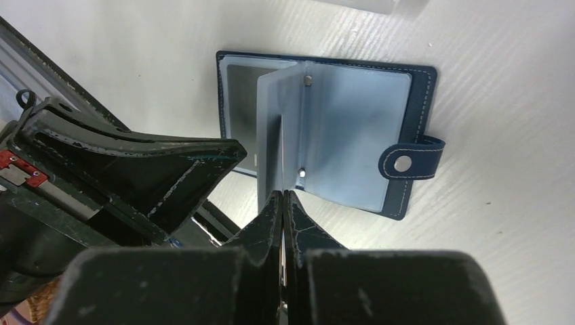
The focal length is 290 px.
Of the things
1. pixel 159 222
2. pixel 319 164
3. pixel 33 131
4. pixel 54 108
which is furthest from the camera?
pixel 319 164

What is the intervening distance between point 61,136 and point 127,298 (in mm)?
144

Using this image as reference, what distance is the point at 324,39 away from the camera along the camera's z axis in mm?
188

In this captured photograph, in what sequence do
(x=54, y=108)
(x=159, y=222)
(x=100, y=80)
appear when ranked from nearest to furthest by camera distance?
(x=54, y=108) < (x=159, y=222) < (x=100, y=80)

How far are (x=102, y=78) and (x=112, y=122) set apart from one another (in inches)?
2.06

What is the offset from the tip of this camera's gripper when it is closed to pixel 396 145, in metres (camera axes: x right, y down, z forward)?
(0.061, -0.026, 0.009)

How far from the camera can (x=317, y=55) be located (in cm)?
19.5

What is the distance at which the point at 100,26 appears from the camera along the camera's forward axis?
0.969ft

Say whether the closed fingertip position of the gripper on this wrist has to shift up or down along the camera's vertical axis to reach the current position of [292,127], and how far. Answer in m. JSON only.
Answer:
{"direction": "up", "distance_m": 0.041}

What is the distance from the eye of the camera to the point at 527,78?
14.5 centimetres

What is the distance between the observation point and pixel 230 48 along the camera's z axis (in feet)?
0.744

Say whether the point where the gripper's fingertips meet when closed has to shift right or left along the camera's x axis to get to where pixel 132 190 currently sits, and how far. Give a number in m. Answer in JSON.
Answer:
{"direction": "left", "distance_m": 0.093}

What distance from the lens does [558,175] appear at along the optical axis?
15.4 cm

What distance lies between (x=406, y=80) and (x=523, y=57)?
5.4 centimetres

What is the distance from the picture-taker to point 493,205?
0.174 metres

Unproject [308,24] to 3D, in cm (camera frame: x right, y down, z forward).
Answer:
(1.5, -9.1, 19.0)

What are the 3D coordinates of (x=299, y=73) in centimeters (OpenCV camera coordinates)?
(0.9, -5.8, 18.9)

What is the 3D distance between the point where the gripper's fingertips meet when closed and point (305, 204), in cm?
10.0

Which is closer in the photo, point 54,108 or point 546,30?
point 546,30

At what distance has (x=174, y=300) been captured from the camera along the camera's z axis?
0.031 metres

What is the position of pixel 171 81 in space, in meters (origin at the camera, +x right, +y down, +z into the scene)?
(-0.107, -0.077, 0.273)

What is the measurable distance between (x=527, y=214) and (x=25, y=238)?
0.275m

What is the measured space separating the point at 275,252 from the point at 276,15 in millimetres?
176

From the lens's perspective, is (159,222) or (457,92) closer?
(457,92)

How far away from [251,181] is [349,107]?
121 mm

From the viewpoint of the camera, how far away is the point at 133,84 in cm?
30.4
